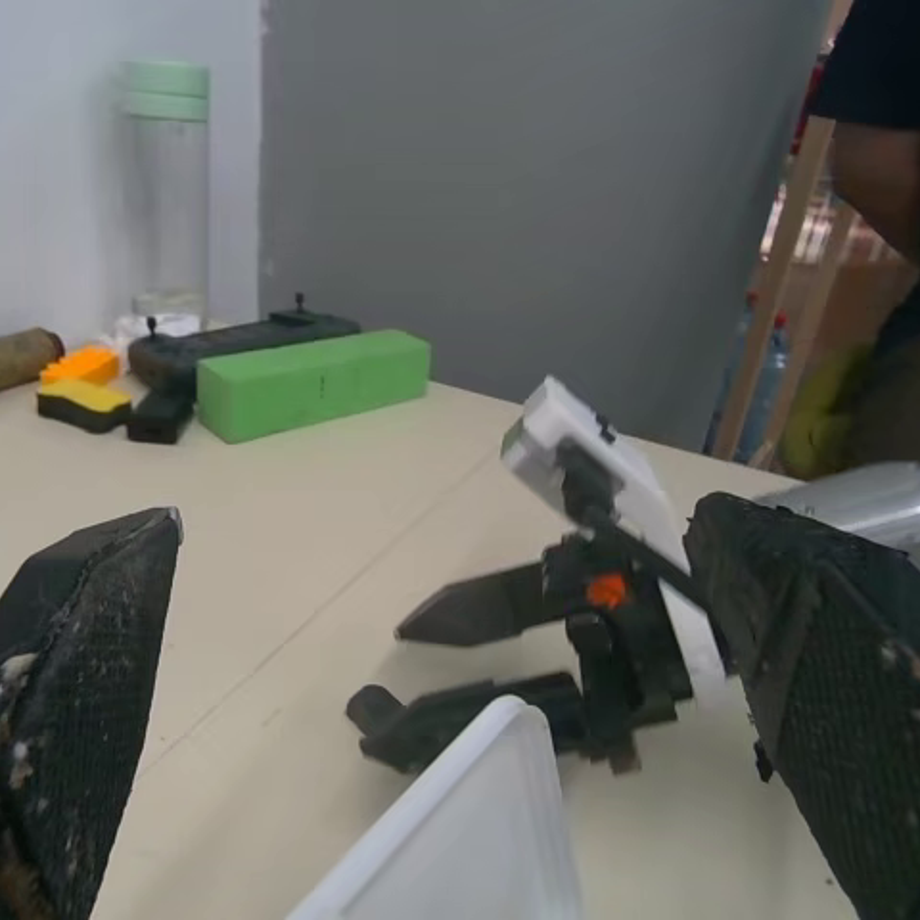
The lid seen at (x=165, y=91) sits 65 centimetres from the camera.
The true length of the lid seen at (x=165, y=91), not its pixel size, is 7 centimetres.
